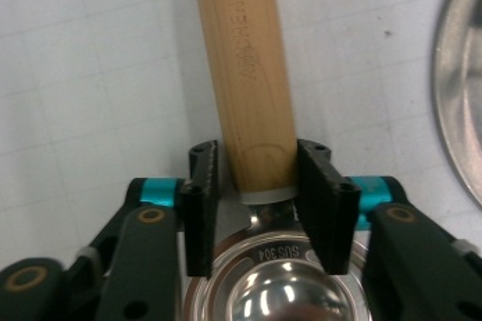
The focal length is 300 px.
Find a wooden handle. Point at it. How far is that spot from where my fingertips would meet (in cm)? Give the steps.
Where the fingertips would meet: pixel (248, 171), depth ≈ 11.2 cm
Wooden handle: pixel (238, 9), depth ≈ 7.9 cm
Forward = object depth - fingertip depth = 7.9 - 11.2 = -3.3 cm
Right of the fingertips ≈ -0.5 cm
Down from the fingertips ≈ -4.4 cm
Total distance = √(forward² + right² + down²) = √((-3.3)² + (-0.5)² + (-4.4)²) = 5.5 cm
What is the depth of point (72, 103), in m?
0.103
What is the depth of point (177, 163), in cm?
10.5
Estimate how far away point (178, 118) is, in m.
0.104
